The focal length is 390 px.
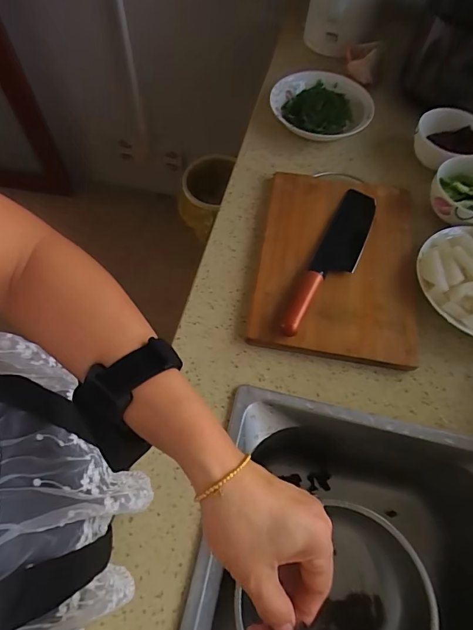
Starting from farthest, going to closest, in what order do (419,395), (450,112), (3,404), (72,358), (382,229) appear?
(450,112) > (382,229) > (419,395) > (3,404) > (72,358)

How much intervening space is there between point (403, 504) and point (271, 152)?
26.03 inches

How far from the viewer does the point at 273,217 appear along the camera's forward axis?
2.155ft

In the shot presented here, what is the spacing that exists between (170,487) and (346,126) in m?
0.73

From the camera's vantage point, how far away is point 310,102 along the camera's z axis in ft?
2.57

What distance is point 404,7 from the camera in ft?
3.10

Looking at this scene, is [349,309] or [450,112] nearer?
[349,309]

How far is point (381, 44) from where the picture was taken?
92.2cm

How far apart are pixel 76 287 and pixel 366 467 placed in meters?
0.52

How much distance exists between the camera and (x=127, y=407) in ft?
0.82

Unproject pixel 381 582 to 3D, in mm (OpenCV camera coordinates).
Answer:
(190, 353, 510)

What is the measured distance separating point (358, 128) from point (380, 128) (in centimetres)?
5.8

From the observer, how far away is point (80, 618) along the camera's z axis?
11.84 inches

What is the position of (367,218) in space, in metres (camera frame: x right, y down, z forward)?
(0.221, -0.163, 0.652)

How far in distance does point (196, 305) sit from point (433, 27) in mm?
749

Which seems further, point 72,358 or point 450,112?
point 450,112

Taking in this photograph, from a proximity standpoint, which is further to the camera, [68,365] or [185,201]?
[185,201]

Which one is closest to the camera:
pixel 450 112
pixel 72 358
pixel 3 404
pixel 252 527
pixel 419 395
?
pixel 252 527

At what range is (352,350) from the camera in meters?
0.53

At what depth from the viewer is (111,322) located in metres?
0.26

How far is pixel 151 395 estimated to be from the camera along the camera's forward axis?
0.808ft

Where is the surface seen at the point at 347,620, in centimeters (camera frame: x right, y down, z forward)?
(14.4, 39.6, 50.2)
